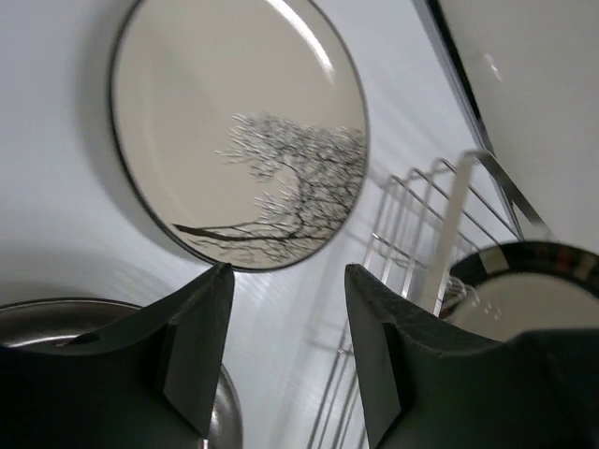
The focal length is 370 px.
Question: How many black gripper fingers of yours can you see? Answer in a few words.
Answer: Two gripper fingers

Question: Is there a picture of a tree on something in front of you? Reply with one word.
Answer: Yes

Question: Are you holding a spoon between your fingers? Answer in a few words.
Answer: No, nothing is held.

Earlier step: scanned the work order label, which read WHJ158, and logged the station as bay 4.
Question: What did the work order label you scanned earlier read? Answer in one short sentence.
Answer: The work order label read WHJ158.

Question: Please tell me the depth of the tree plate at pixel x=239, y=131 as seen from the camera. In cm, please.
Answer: 26.9 centimetres

